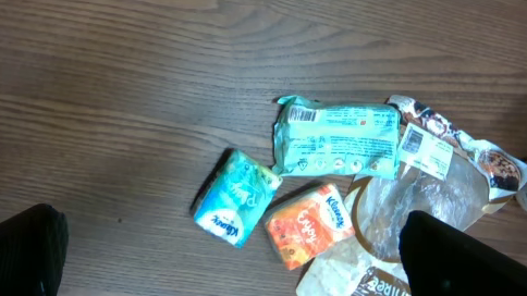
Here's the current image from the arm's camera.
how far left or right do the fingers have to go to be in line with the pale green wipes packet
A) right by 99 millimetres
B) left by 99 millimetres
A) right by 99 millimetres
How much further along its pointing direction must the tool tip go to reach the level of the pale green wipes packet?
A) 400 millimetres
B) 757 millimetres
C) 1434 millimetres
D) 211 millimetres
D) 211 millimetres
